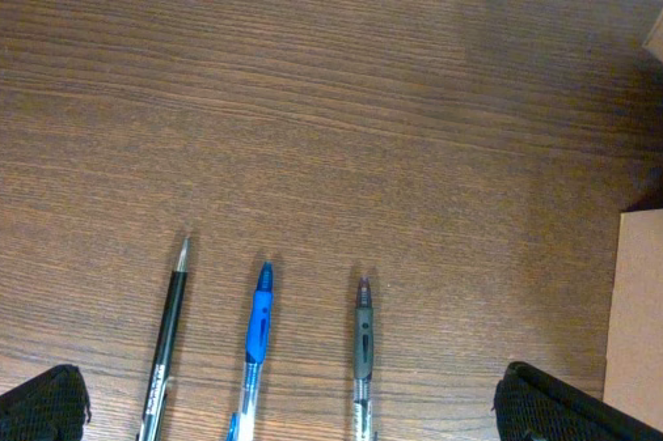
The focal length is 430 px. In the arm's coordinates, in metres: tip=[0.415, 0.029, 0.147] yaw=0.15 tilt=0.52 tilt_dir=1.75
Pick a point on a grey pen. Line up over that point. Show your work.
Grey pen: pixel (363, 339)
Spot straight below the gripper: (301, 309)
Offset right in the image ≈ 0.037 m
Offset up in the image ≈ -0.017 m
Image right, in the arm's axes = (cos(yaw), sin(yaw)) = (cos(0.15), sin(0.15)) = (0.989, 0.149)
Image up, in the arm's axes = (-sin(yaw), cos(yaw)) = (-0.149, 0.989)
Move = offset right × image right + offset up × image up = 0.037 × (0.989, 0.149) + (-0.017) × (-0.149, 0.989) = (0.039, -0.011) m
Target = tip + move = (0.415, 0.029) + (0.039, -0.011) = (0.454, 0.018) m
Distance to move = √(0.039² + (-0.011)²) = 0.041 m
Lined up already (within 0.02 m)? 0.041 ≥ 0.02, so no
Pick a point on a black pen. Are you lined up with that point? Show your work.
Black pen: pixel (156, 393)
Spot straight below the gripper: (301, 309)
Offset right in the image ≈ -0.081 m
Offset up in the image ≈ -0.048 m
Image right, in the arm's axes = (cos(yaw), sin(yaw)) = (cos(0.15), sin(0.15)) = (0.989, 0.149)
Image up, in the arm's axes = (-sin(yaw), cos(yaw)) = (-0.149, 0.989)
Move = offset right × image right + offset up × image up = -0.081 × (0.989, 0.149) + (-0.048) × (-0.149, 0.989) = (-0.073, -0.060) m
Target = tip + move = (0.415, 0.029) + (-0.073, -0.060) = (0.342, -0.031) m
Distance to move = √((-0.073)² + (-0.060)²) = 0.094 m
Lined up (within 0.02 m)? 0.094 ≥ 0.02, so no
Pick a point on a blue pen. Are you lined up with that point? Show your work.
Blue pen: pixel (240, 433)
Spot straight below the gripper: (301, 309)
Offset right in the image ≈ -0.034 m
Offset up in the image ≈ -0.071 m
Image right, in the arm's axes = (cos(yaw), sin(yaw)) = (cos(0.15), sin(0.15)) = (0.989, 0.149)
Image up, in the arm's axes = (-sin(yaw), cos(yaw)) = (-0.149, 0.989)
Move = offset right × image right + offset up × image up = -0.034 × (0.989, 0.149) + (-0.071) × (-0.149, 0.989) = (-0.023, -0.075) m
Target = tip + move = (0.415, 0.029) + (-0.023, -0.075) = (0.392, -0.046) m
Distance to move = √((-0.023)² + (-0.075)²) = 0.078 m
Lined up (within 0.02 m)? 0.078 ≥ 0.02, so no
